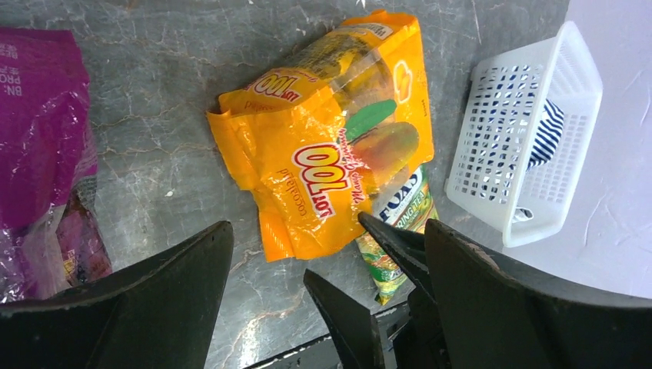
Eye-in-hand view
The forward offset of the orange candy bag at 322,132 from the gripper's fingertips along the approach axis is 6.7 cm.
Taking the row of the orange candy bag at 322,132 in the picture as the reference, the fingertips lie below it.
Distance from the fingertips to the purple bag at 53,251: 11.0 cm.
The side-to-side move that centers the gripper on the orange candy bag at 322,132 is 0.3 cm left.
